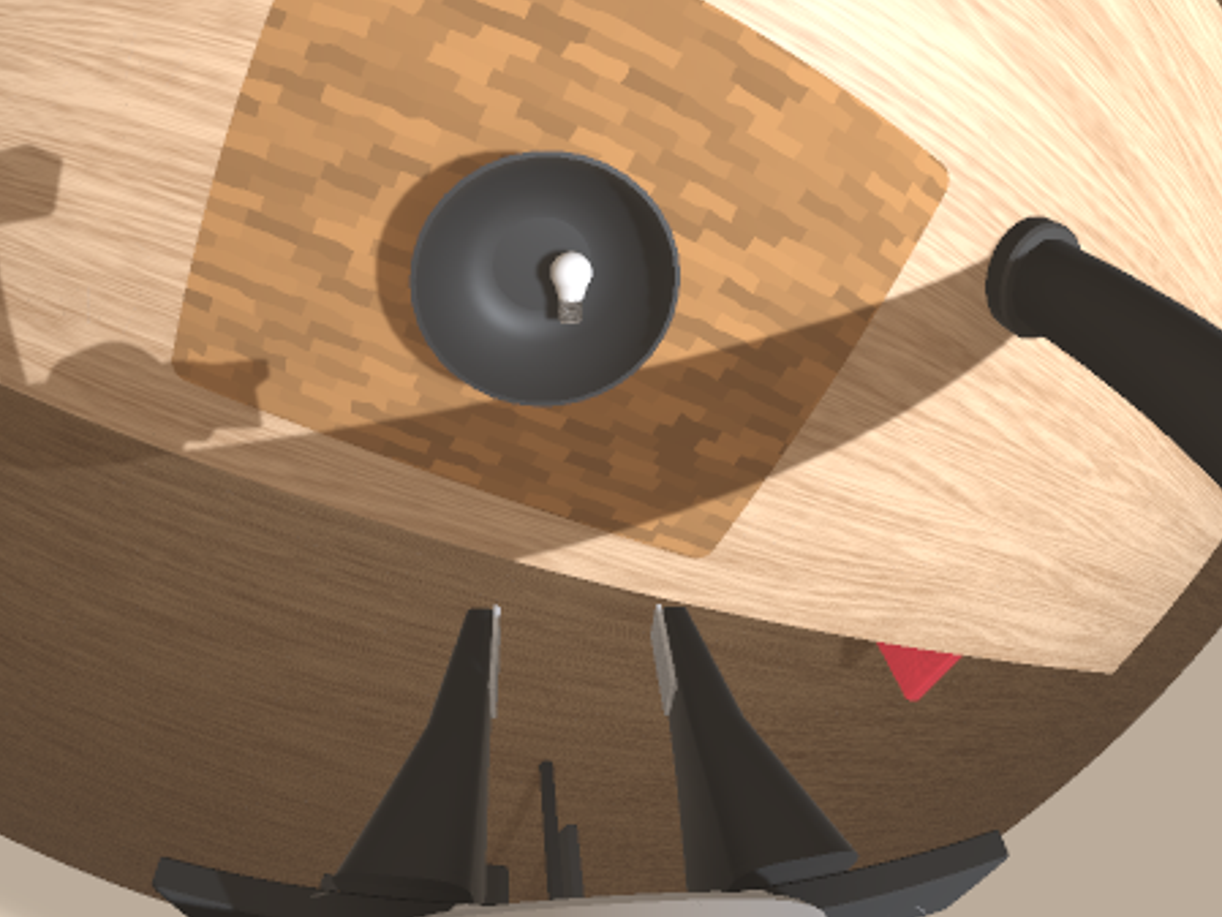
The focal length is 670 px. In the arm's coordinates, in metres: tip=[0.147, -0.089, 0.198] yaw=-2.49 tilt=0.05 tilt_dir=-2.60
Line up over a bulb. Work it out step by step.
Bulb: at (570, 284)
Spot straight below the gripper: (527, 258)
Error right in the picture ≈ 0.023 m
Error up in the picture ≈ -0.008 m
Picture right, in the arm's axes = (cos(yaw), sin(yaw)) = (cos(-2.49), sin(-2.49)) = (-0.795, -0.606)
Picture up, in the arm's axes = (-sin(yaw), cos(yaw)) = (0.606, -0.795)
Move = error right × picture right + error up × picture up = 0.023 × (-0.795, -0.606) + (-0.008) × (0.606, -0.795) = (-0.023, -0.008) m
Goal = tip + move = (0.147, -0.089) + (-0.023, -0.008) = (0.124, -0.097) m
Length of the move = √((-0.023)² + (-0.008)²) = 0.024 m
Lined up to begin with (within 0.02 m)? 0.024 ≥ 0.02, so no
